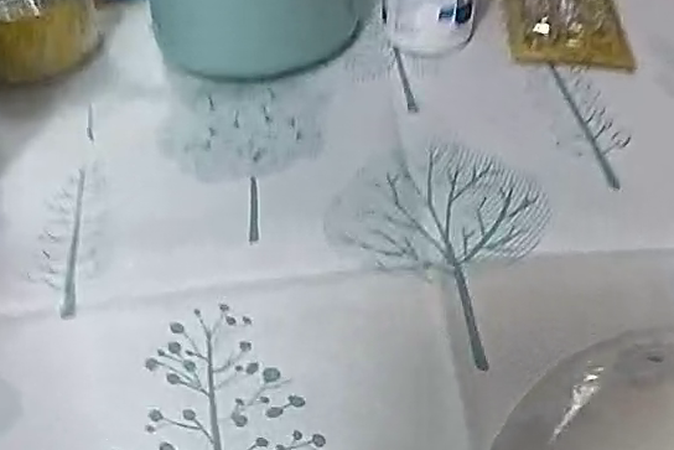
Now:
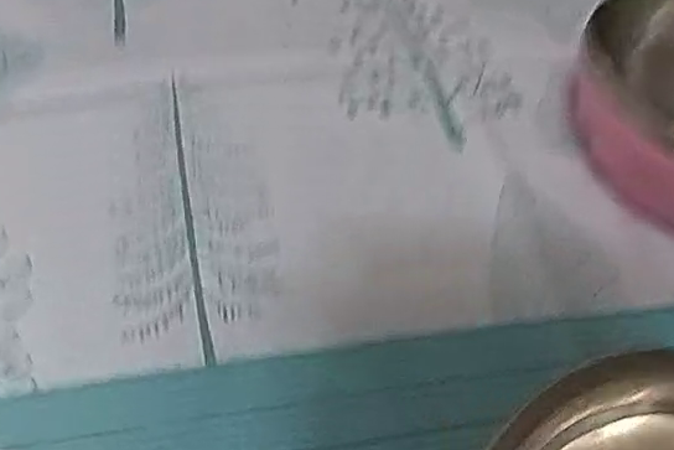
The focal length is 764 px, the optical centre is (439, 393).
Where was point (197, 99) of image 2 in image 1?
out of view
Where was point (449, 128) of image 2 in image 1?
out of view
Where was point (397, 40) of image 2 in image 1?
out of view
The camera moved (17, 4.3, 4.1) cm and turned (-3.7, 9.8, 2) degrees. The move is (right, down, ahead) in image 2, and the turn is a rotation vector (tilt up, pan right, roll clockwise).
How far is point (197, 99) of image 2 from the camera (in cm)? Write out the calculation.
In image 1: out of view, so can't triangulate
Depth by eye ~ 29.6 cm
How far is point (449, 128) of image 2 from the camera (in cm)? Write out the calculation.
In image 1: out of view, so can't triangulate
Depth by eye ~ 31.6 cm
